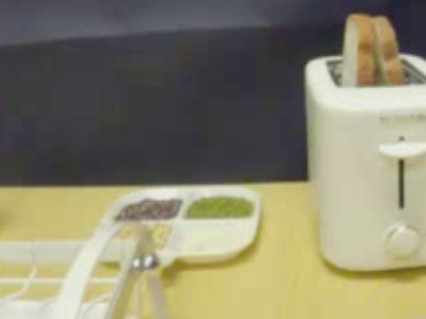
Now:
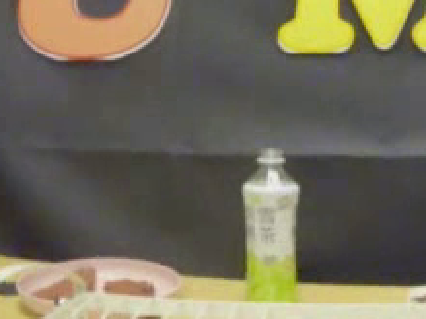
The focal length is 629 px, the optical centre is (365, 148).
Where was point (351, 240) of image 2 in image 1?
[96, 132]
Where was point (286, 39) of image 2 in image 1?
out of view
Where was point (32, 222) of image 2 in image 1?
out of view
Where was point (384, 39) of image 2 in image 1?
out of view
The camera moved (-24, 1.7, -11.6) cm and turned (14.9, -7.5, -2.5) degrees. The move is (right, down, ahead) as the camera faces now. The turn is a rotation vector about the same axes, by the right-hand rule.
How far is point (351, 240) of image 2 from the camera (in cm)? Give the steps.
Same point in image 1: (96, 132)
Lens distortion: too large to triangulate
Depth ≈ 89.6 cm
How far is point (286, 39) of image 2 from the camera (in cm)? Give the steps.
Same point in image 1: out of view, so can't triangulate
Depth ≈ 90.2 cm
